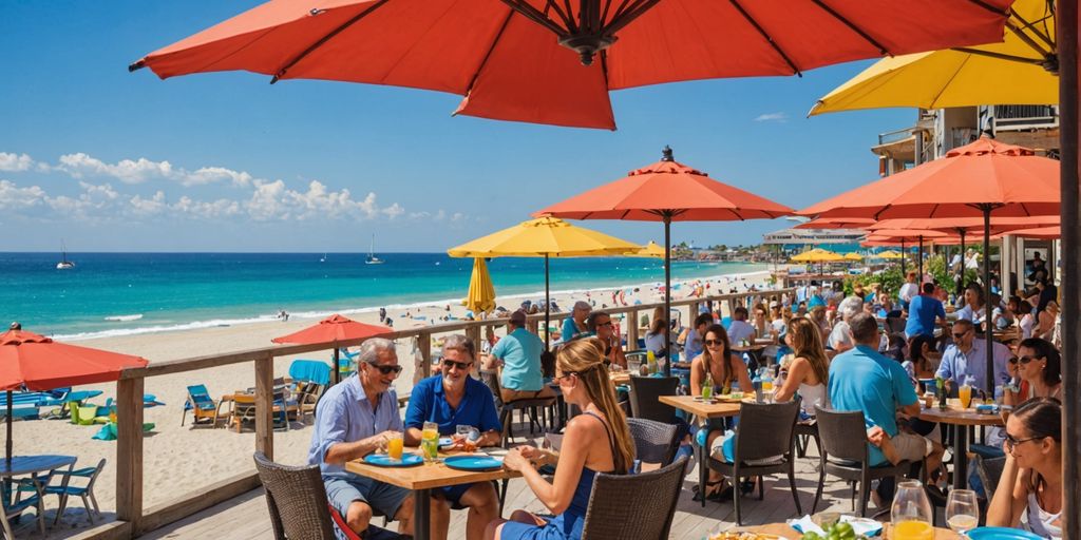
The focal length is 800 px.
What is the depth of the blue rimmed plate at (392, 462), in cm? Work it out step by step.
Edge pixels: (362, 460), (423, 460)
Actual size ≈ 30.4 cm
Apparent size = 423 - 362 = 61 px
Depth = focal length · actual size / apparent size = 800 · 30.4 / 61 = 398.7 cm
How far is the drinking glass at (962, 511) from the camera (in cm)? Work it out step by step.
Edge pixels: (962, 489), (962, 533)
Actual size ≈ 14.5 cm
Apparent size = 533 - 489 = 44 px
Depth = focal length · actual size / apparent size = 800 · 14.5 / 44 = 263.6 cm
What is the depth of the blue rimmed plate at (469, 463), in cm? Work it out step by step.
Edge pixels: (443, 463), (503, 463)
Actual size ≈ 29.1 cm
Apparent size = 503 - 443 = 60 px
Depth = focal length · actual size / apparent size = 800 · 29.1 / 60 = 388.0 cm
